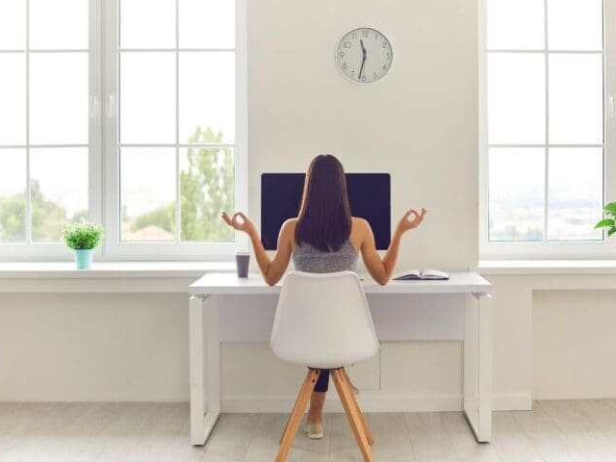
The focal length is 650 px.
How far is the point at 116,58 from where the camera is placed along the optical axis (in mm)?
3642

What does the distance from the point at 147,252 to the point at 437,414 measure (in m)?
1.78

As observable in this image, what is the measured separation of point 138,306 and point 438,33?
6.86 ft

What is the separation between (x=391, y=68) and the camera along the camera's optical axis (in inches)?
129

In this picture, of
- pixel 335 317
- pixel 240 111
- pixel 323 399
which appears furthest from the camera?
pixel 240 111

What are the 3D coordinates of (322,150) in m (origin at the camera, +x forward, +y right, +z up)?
(3.31, 0.08, 0.41)

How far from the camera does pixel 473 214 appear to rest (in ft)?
10.8

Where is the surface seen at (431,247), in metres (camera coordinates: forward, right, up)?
(3.31, 0.63, -0.09)

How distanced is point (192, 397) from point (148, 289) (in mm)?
710

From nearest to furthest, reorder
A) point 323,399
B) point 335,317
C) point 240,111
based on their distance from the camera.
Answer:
point 335,317, point 323,399, point 240,111

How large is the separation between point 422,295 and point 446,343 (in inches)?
11.1

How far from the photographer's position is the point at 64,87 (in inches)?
145

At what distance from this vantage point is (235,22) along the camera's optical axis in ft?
11.9

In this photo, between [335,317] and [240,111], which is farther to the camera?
[240,111]

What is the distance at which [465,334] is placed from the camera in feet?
10.7

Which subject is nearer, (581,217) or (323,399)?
(323,399)

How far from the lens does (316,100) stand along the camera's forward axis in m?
3.30

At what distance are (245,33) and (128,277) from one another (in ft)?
4.68

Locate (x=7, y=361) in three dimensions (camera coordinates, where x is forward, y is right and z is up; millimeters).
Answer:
(3481, -1581, -686)

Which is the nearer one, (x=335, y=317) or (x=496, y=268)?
(x=335, y=317)

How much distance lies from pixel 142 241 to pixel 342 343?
1.66 m

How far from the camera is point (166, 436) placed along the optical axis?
297cm

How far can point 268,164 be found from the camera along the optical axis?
10.9 ft
